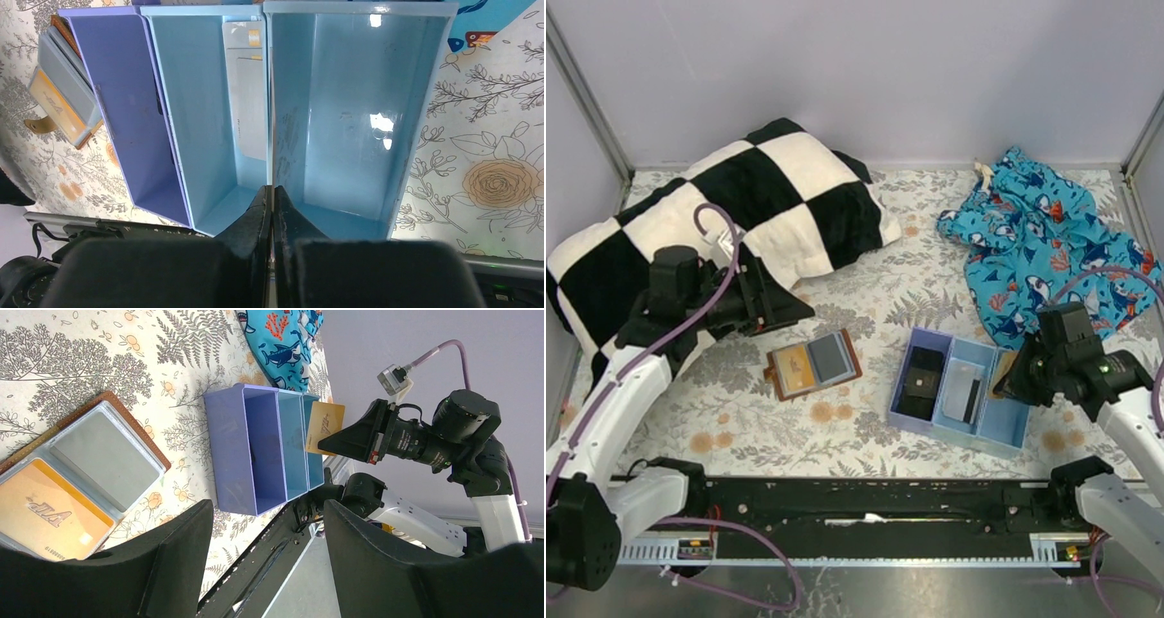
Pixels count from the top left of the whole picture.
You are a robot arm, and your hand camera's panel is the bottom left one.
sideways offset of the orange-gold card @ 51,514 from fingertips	18 centimeters to the left
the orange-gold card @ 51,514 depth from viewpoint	22 centimeters
